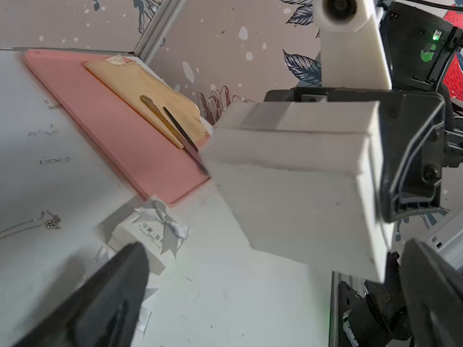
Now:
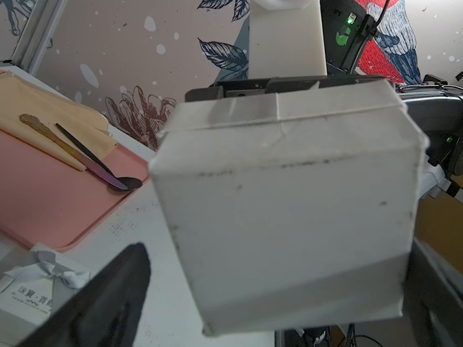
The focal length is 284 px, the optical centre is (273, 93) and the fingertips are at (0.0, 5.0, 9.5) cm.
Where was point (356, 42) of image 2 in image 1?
[443, 53]
